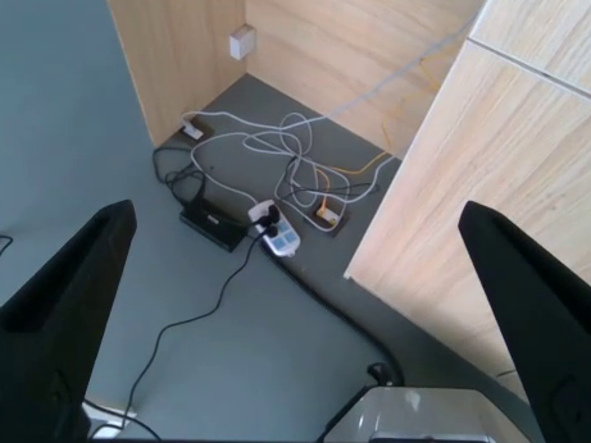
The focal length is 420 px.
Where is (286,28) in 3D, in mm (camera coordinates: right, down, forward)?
(-28, -558, 1256)

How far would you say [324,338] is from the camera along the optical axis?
1094 mm

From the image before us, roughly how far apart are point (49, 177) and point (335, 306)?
898mm

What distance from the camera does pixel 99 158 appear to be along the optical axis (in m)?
1.272

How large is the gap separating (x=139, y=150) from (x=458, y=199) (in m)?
0.963

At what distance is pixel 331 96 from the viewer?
1336mm

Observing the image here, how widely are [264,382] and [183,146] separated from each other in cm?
73.2

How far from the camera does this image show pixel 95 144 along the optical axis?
1.294 m

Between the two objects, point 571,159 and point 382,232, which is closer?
point 571,159

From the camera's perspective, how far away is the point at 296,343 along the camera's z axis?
1078 mm

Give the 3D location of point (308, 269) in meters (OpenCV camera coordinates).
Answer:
(0.033, 0.131, 1.174)

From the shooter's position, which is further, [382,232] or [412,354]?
[412,354]

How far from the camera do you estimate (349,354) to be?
3.555ft

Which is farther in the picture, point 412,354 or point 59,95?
point 59,95

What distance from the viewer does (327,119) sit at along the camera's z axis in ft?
4.611

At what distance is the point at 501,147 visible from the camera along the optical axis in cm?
61.1

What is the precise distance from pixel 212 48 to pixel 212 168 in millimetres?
352

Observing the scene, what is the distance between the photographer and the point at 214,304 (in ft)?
3.603

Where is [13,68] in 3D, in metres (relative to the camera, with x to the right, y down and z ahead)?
(-0.958, -0.521, 1.412)

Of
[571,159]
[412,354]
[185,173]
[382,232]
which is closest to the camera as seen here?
[571,159]

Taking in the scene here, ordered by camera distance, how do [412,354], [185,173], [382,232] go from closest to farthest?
[382,232] < [412,354] < [185,173]

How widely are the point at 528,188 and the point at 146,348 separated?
2.843 ft

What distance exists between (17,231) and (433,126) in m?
1.083
